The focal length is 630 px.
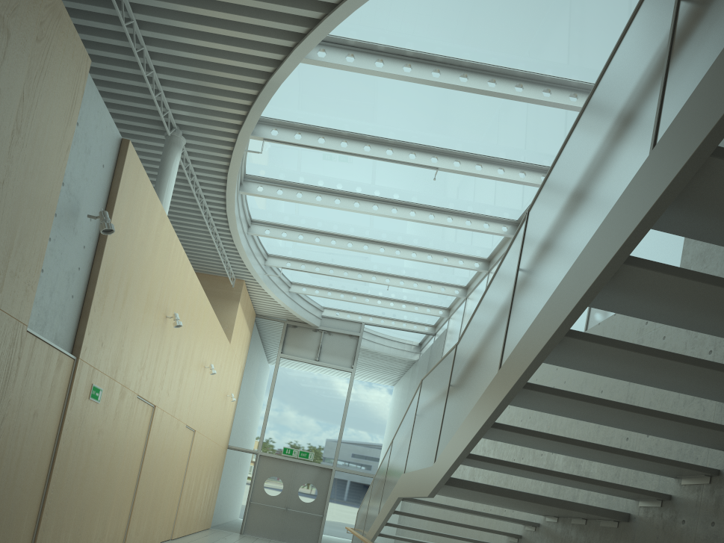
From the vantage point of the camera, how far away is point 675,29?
2549 millimetres

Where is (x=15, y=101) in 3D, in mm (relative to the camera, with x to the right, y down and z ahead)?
(-2121, -989, 4383)

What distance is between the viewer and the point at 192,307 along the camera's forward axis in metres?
9.76

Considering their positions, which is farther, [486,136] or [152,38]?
[486,136]

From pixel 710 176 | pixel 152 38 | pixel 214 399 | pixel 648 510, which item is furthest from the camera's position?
pixel 214 399

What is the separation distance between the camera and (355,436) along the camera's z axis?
16.1m

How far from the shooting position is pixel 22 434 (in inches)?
189

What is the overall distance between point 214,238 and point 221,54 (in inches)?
190

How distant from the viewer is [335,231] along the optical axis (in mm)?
12222

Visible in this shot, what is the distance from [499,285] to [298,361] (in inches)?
509

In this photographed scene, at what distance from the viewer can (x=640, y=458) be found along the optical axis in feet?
12.2

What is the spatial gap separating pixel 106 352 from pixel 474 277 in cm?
857

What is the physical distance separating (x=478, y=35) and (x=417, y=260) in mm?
5619

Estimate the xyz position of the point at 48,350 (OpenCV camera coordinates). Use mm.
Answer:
(-2511, 616, 5145)

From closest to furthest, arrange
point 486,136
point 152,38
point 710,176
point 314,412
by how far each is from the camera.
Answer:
point 710,176 → point 152,38 → point 486,136 → point 314,412

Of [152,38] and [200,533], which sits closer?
[152,38]

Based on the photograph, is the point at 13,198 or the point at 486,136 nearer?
the point at 13,198

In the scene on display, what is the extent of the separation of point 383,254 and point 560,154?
8746 mm

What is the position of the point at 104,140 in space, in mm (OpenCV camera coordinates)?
(-2203, -1062, 6035)

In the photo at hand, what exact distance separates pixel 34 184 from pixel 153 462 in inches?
203

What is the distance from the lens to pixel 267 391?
16.3 metres

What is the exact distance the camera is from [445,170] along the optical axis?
916cm

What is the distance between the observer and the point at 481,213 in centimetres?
1071
